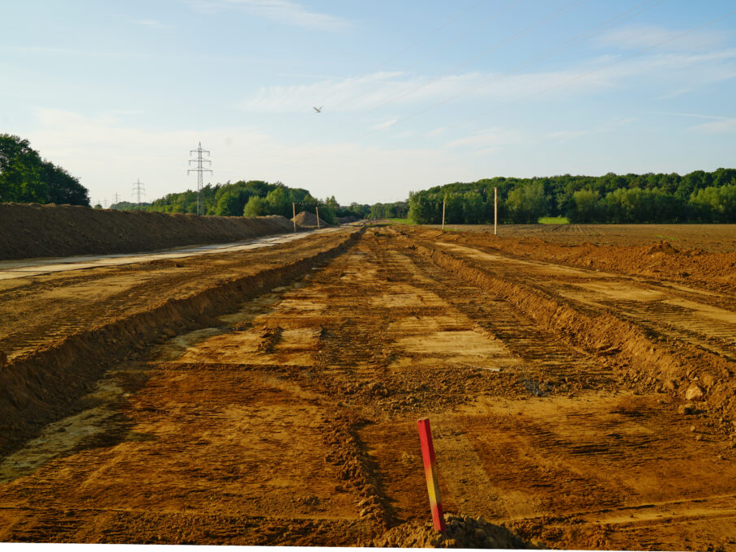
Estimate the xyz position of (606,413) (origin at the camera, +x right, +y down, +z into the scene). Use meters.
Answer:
(2.72, 1.57, 5.33)

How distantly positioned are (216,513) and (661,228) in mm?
71214

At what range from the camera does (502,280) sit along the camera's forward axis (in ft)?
50.2

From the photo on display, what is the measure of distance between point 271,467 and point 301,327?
570 centimetres

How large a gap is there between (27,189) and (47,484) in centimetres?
6391

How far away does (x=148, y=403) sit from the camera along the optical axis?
5690mm

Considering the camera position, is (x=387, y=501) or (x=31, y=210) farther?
(x=31, y=210)

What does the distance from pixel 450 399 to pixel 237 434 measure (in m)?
2.52

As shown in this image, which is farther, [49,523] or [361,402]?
[361,402]

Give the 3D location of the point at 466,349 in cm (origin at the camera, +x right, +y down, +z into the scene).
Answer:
(166, 125, 795)

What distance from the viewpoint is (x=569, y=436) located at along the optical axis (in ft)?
15.7

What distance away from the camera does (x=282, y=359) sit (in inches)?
296

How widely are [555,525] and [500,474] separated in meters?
0.75

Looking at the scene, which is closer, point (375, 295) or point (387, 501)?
point (387, 501)

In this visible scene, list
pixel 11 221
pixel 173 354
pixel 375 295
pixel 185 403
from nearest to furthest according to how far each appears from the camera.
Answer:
pixel 185 403
pixel 173 354
pixel 375 295
pixel 11 221

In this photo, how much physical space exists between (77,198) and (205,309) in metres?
66.7

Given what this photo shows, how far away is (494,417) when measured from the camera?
5.26 meters

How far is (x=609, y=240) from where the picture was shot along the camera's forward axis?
40.4 metres

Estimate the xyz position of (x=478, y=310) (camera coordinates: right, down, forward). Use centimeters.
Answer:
(270, 83, 1148)

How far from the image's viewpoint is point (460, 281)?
55.6 ft

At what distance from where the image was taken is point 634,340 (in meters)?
7.82

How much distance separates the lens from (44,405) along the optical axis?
554 centimetres

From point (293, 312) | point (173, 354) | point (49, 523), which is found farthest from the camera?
point (293, 312)
